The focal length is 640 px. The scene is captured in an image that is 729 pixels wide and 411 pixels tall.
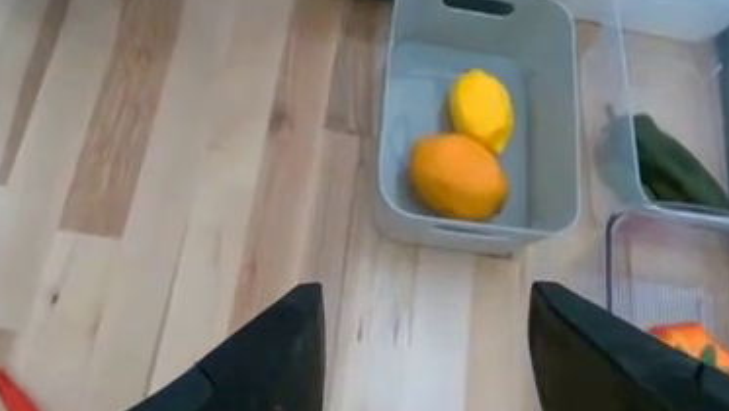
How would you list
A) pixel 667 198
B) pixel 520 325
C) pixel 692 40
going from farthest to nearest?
pixel 692 40
pixel 667 198
pixel 520 325

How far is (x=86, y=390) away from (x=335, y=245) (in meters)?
0.197

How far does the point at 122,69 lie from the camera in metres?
0.504

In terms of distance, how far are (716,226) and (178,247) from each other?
1.253 ft

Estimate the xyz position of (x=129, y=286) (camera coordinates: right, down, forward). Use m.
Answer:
(-0.166, 0.057, 0.449)

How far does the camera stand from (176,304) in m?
0.450

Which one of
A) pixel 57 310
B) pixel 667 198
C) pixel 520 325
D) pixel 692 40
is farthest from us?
pixel 692 40

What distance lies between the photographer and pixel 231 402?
6.5cm

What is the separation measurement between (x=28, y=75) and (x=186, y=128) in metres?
0.129

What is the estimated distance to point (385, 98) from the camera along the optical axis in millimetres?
494

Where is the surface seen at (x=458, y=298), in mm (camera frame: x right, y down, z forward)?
(71, 70, 483)

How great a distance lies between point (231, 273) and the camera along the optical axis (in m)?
0.463

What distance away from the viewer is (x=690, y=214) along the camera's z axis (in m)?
0.428

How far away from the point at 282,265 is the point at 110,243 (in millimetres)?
124

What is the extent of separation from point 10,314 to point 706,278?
531 mm

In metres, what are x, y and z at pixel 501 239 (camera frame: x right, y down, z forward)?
(0.096, 0.024, 0.446)

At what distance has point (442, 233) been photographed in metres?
0.448

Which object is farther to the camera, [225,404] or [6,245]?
[6,245]

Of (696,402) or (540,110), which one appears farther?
(540,110)

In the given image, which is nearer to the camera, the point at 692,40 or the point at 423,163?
the point at 423,163

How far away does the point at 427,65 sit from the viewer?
0.546 m

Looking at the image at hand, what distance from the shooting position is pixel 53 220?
0.456 meters

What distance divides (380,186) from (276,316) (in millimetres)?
343
